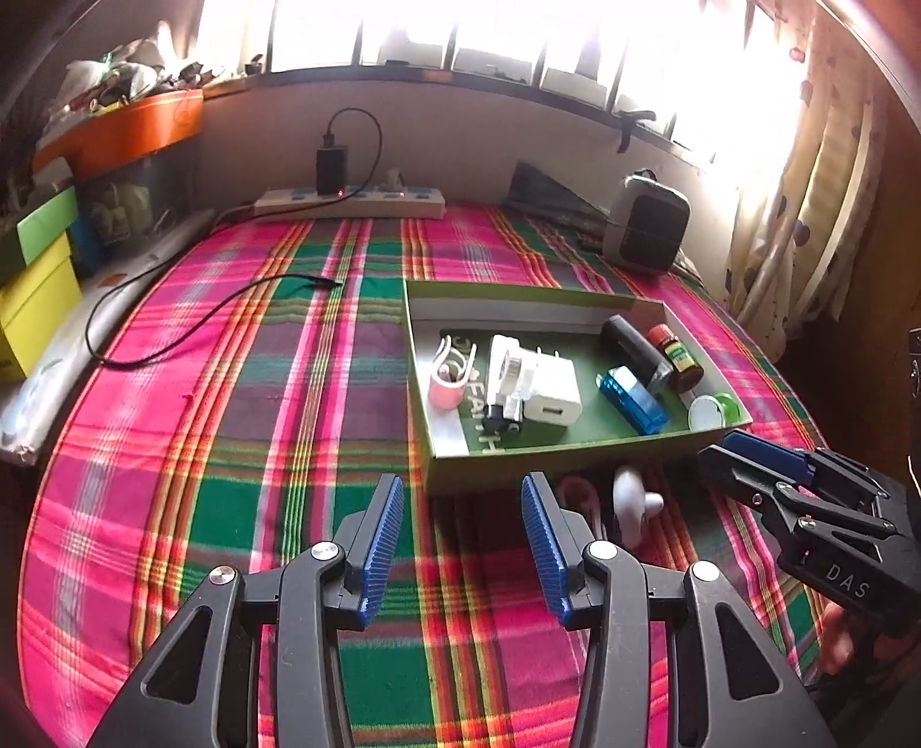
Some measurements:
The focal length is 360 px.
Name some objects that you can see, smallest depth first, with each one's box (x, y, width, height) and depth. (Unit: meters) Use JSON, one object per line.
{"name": "green cardboard box", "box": [405, 281, 347, 214], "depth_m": 0.141}
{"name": "white plastic device", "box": [612, 465, 52, 86], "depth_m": 0.149}
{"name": "white power adapter", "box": [523, 351, 59, 75], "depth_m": 0.195}
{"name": "blue plastic bottle", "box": [598, 366, 71, 70], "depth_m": 0.224}
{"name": "black cylindrical case", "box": [600, 315, 73, 80], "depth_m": 0.253}
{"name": "black charger", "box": [316, 129, 32, 67], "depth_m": 0.359}
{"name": "black speaker", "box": [602, 169, 88, 105], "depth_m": 0.372}
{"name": "white power strip", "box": [254, 187, 192, 34], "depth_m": 0.396}

